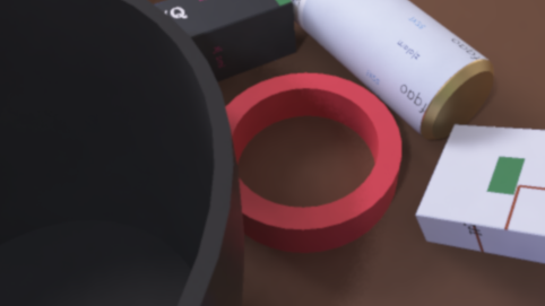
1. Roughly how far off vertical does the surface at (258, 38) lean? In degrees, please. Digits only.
0
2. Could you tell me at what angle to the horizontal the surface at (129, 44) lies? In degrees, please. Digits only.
86
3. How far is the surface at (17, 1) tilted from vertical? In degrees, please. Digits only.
1
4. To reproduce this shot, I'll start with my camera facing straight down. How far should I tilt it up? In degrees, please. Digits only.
36
